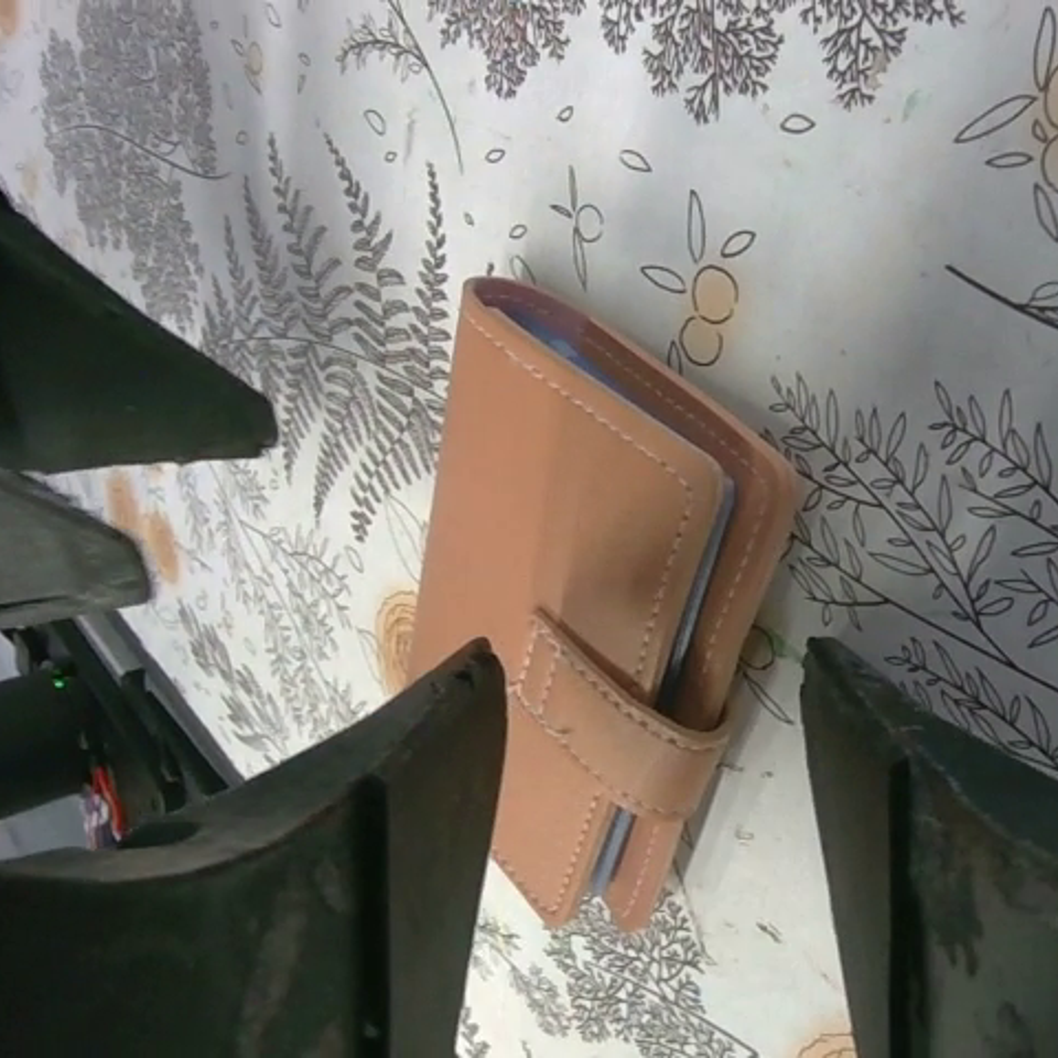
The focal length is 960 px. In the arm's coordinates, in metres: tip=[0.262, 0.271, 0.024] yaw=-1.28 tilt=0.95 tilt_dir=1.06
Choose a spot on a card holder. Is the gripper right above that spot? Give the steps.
Card holder: pixel (565, 519)
Where the gripper would land: (654, 656)
Offset right in the image ~ -0.016 m
Offset up in the image ~ 0.019 m
Image right, in the arm's axes = (cos(yaw), sin(yaw)) = (cos(-1.28), sin(-1.28)) = (0.287, -0.958)
Image up, in the arm's axes = (-sin(yaw), cos(yaw)) = (0.958, 0.287)
Move = offset right * image right + offset up * image up = -0.016 * (0.287, -0.958) + 0.019 * (0.958, 0.287) = (0.014, 0.021) m
Goal = tip + move = (0.262, 0.271) + (0.014, 0.021) = (0.276, 0.292) m
Distance to move = sqrt(0.014**2 + 0.021**2) = 0.025 m
Lined up (within 0.02 m)? 0.025 >= 0.02, so no
